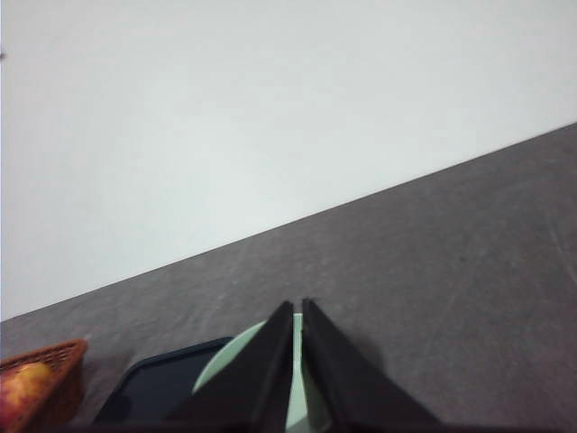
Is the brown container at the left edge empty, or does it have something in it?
It has something in it
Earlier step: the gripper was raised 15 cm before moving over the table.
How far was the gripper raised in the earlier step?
15 cm
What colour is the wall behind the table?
White
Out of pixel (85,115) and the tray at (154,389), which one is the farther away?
pixel (85,115)
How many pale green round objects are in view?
There is one pale green round object.
